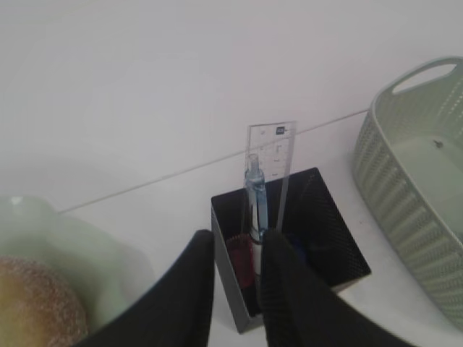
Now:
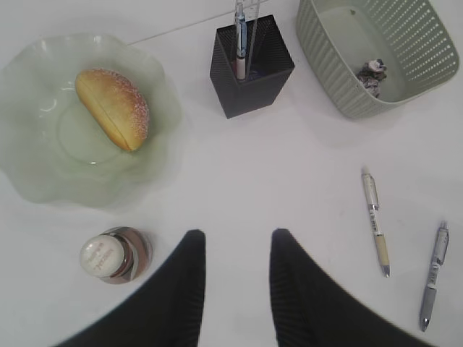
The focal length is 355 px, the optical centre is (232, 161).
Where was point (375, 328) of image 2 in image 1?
on the gripper
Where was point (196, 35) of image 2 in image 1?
[195, 183]
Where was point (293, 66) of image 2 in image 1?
[366, 269]
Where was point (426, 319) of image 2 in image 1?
out of view
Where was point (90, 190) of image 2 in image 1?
out of view
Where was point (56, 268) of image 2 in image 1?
out of view
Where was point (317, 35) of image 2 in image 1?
[400, 193]
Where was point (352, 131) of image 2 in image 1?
out of view
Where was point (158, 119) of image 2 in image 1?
out of view
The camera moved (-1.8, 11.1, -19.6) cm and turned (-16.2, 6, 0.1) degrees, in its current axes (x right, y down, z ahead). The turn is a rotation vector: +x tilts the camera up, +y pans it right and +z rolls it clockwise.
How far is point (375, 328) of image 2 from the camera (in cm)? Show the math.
Same point in image 1: it moves with the camera, so can't triangulate
Depth ≈ 6.7 cm
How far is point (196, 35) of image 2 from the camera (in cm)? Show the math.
Same point in image 1: (195, 183)
Lens distortion: small
Corrected for the turn = (195, 183) rotated by (16.2, -6, -0.1) degrees = (155, 81)
Shift in y = 81 - 35 = 46 px
Pixels from centre = 81 - 161 = -80 px
Depth = (focal length · move down - pixels from centre · move ahead) / shift = (355 · 11.1 - (-80) · (-19.6)) / 46 = (3940.5 - 1568) / 46 = 2372.5 / 46 = 51.6 cm
